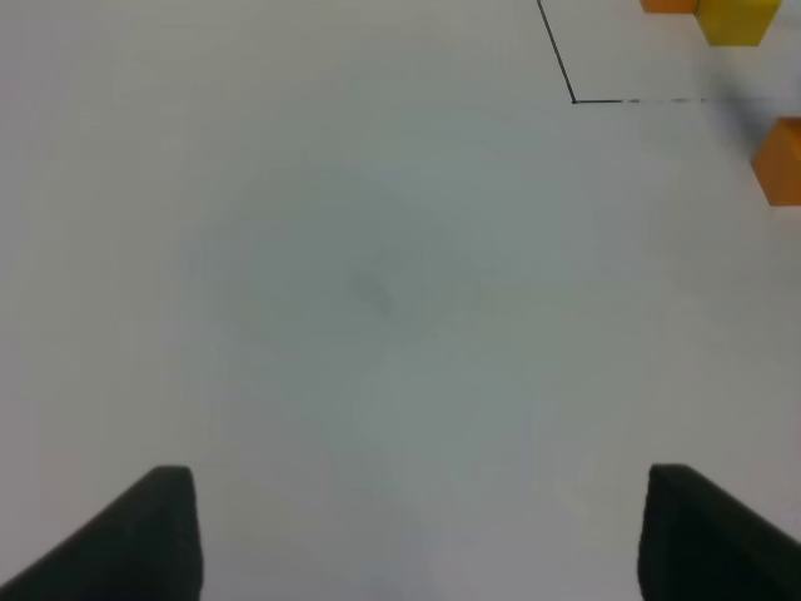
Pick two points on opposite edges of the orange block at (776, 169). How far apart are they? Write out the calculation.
Real span ≈ 5.2 cm
Endpoints: (776, 119), (776, 205)
Span in the image = 205 - 119 = 86 px
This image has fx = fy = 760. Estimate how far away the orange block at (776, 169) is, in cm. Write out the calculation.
Distance from the camera = focal length * real span / span in the image = 760 * 5.2 / 86 = 46.0 cm
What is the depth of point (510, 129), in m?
0.492
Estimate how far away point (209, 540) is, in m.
0.094
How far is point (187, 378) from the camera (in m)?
0.371
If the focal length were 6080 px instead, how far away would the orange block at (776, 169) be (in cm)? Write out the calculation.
Distance from the camera = focal length * real span / span in the image = 6080 * 5.2 / 86 = 367.6 cm
